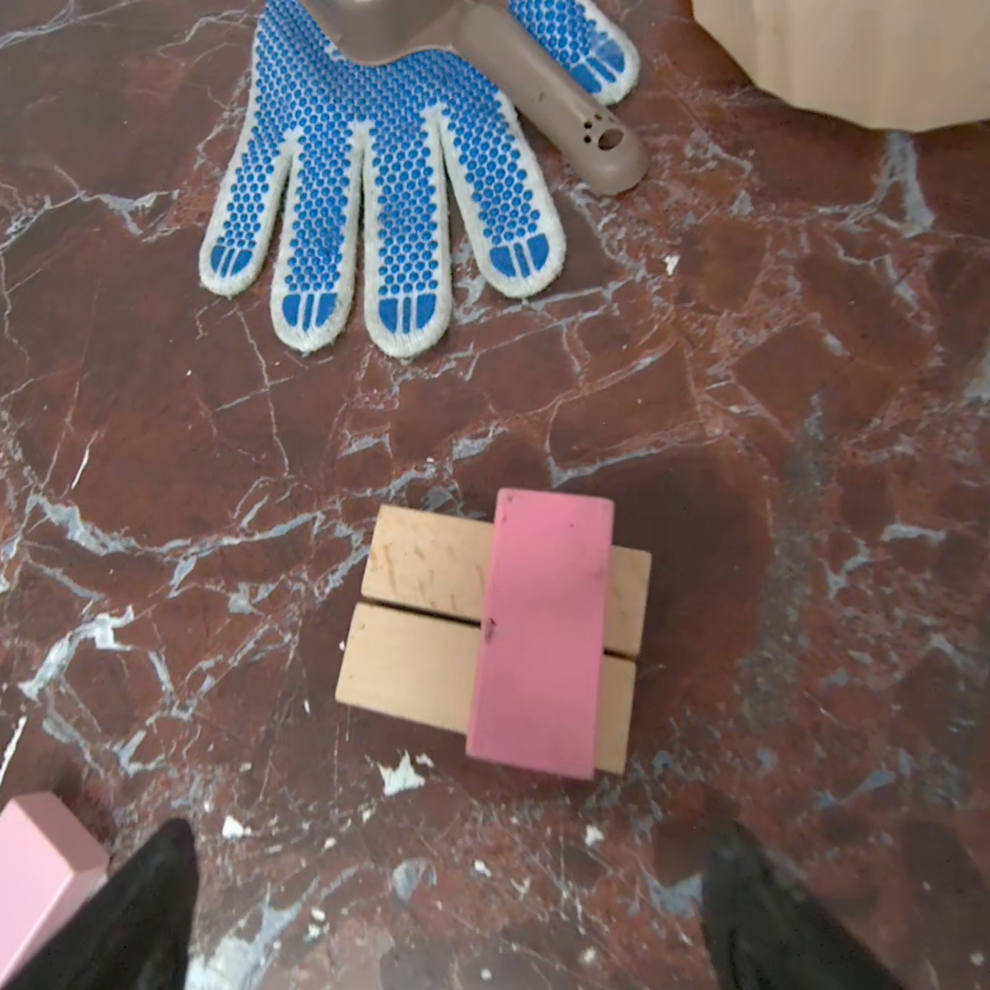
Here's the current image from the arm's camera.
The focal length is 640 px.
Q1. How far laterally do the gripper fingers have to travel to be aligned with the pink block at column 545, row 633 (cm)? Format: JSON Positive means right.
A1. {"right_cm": 2.6}

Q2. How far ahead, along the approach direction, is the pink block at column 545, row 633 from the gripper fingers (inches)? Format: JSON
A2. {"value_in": 2.2}

